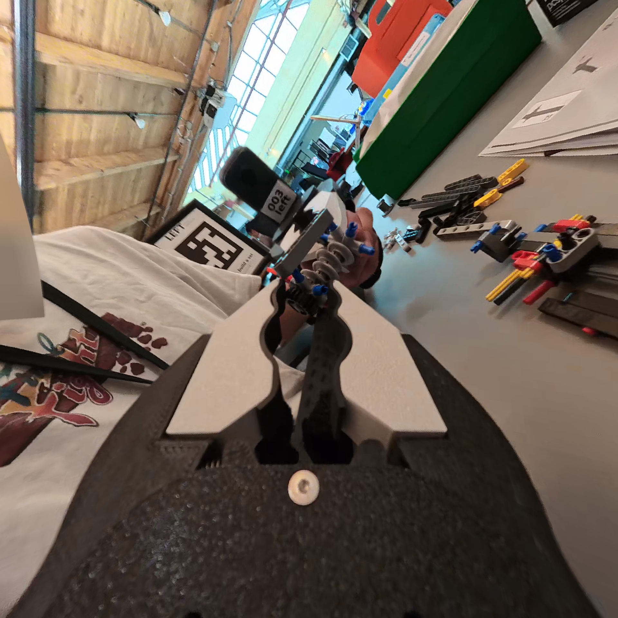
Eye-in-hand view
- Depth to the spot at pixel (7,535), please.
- 15.5 centimetres
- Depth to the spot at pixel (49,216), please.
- 338.4 centimetres
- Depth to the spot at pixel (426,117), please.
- 40.7 centimetres
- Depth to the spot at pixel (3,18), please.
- 200.8 centimetres
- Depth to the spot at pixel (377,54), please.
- 105.5 centimetres
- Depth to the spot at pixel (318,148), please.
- 351.8 centimetres
